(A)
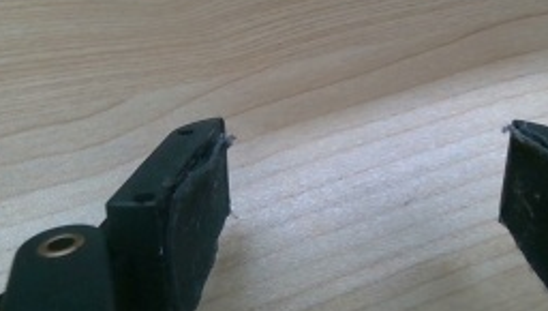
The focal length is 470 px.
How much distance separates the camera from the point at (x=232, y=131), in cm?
Depth: 13.3 centimetres.

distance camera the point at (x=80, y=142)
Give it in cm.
Roughly 13.1 centimetres from the viewpoint.

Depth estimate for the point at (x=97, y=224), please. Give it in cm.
Approximately 11.9 centimetres.

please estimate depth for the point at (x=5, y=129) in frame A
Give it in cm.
About 13.2 centimetres.

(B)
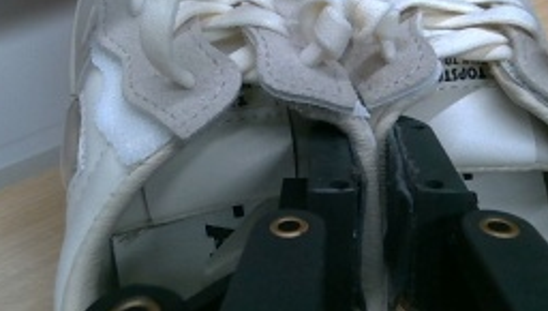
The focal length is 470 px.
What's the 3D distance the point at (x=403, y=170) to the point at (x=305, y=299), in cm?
The distance is about 3.6 centimetres.

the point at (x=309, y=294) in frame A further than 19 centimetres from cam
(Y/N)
N

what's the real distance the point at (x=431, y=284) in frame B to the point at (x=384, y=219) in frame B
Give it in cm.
About 1.8 centimetres, straight-line.

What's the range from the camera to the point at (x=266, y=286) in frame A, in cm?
The point at (x=266, y=286) in frame A sits about 11.2 centimetres away.

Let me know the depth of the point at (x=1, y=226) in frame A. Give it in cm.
It's about 11.9 centimetres away.

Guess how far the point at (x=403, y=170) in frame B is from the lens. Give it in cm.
That's 8.3 centimetres.

